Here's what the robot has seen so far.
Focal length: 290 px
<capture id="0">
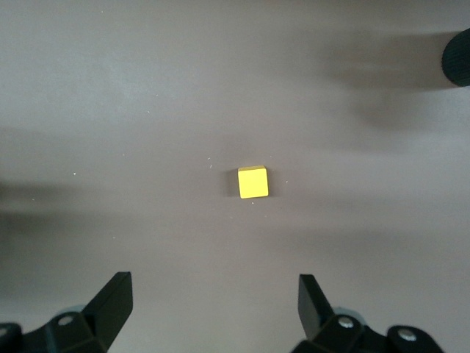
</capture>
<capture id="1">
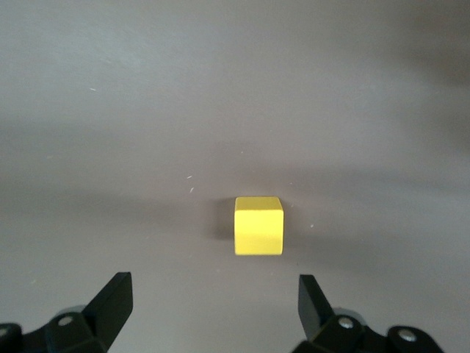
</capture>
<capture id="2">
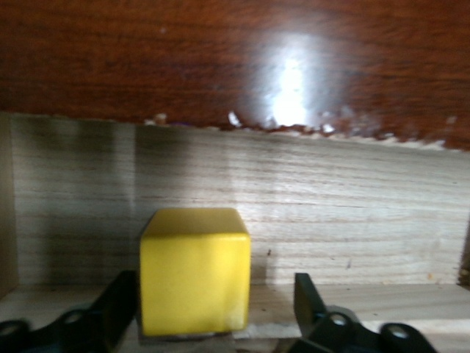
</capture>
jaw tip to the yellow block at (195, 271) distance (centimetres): 4.5
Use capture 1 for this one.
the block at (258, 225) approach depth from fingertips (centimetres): 12.4
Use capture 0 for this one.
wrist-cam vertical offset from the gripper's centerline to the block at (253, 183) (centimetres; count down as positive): -1.1
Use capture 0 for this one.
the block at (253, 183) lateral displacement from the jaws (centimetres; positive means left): -4.4
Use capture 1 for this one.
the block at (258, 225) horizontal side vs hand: right
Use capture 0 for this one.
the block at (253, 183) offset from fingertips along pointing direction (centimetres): 33.8
